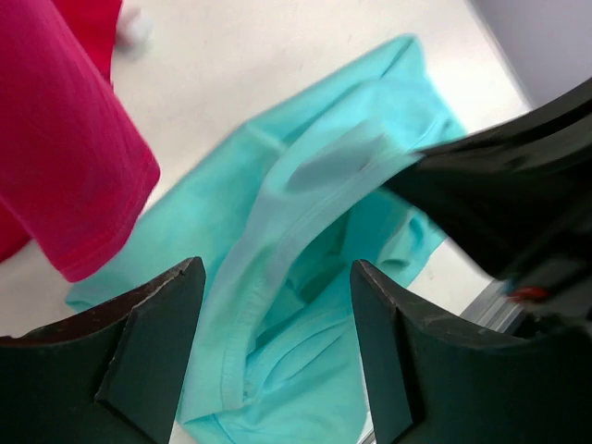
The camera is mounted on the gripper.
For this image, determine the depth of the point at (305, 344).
Looks like 28.4 centimetres.
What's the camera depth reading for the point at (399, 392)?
Looks like 8.3 centimetres.
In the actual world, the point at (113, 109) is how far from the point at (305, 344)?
I get 22.3 centimetres.
